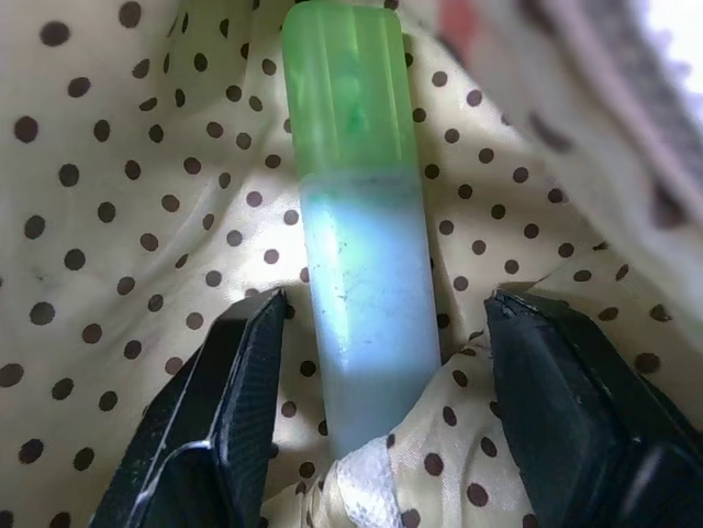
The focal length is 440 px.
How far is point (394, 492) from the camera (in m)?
0.078
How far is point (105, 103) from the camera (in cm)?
7.7
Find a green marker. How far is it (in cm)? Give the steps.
Pixel: (358, 221)
Opposite edges: (304, 232), (424, 217)
Apparent size = sqrt((424 - 304)^2 + (232 - 217)^2) = 121 px
Physical size ≈ 2.6 cm
Depth = focal length * physical size / apparent size = 440 * 2.6 / 121 = 9.5 cm
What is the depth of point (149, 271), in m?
0.095
